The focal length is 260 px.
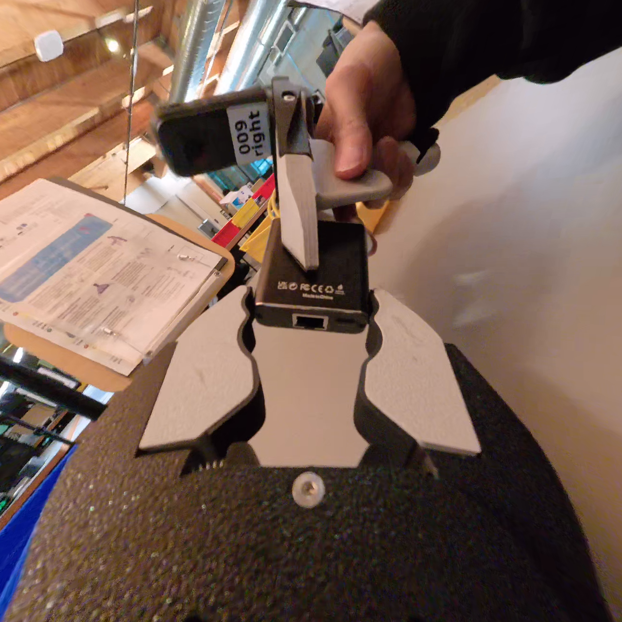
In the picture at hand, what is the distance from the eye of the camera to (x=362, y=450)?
0.568 feet

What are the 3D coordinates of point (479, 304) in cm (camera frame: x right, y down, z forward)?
(11.9, -0.4, 18.4)

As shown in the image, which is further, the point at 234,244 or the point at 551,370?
the point at 234,244

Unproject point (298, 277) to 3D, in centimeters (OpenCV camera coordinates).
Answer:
(-0.6, -1.5, 11.9)

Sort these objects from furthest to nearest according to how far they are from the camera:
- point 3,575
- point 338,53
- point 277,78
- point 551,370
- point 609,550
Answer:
point 338,53 → point 3,575 → point 277,78 → point 551,370 → point 609,550

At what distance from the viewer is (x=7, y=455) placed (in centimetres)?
198.0

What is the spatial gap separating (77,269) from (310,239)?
1.810ft

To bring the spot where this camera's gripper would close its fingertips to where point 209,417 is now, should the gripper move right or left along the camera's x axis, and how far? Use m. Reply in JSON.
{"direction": "left", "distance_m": 0.025}

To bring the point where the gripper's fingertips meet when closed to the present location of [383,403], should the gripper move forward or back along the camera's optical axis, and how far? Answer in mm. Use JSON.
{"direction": "back", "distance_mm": 74}

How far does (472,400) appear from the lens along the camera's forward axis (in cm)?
7.0

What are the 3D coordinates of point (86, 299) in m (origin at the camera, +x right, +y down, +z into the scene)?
(-0.389, -0.020, 0.452)

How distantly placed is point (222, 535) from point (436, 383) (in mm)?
62

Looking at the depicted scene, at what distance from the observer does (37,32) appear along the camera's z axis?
7.901 ft

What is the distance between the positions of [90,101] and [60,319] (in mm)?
5072

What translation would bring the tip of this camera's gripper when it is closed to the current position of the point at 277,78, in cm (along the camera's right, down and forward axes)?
(-1.9, -12.5, 0.9)

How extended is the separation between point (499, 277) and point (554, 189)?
9.2 centimetres

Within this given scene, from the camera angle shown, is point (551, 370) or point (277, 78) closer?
point (551, 370)

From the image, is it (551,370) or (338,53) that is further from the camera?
(338,53)

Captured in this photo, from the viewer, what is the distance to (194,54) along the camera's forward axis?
11.962 feet

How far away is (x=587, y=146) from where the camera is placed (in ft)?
0.69

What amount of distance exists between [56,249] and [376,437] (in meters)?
0.65

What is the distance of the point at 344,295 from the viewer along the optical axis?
11.3 cm

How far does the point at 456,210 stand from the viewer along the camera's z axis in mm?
279

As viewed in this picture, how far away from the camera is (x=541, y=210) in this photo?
20.0cm

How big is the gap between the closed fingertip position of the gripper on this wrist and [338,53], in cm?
247.9

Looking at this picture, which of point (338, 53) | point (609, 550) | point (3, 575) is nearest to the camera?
point (609, 550)

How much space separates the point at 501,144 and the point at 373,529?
40.2cm
